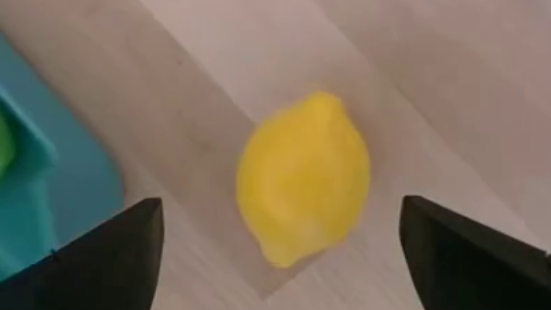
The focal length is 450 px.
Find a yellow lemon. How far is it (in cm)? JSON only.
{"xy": [305, 166], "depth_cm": 13.5}
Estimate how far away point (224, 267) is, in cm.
19.0
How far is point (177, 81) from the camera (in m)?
0.181
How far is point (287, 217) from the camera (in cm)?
13.9
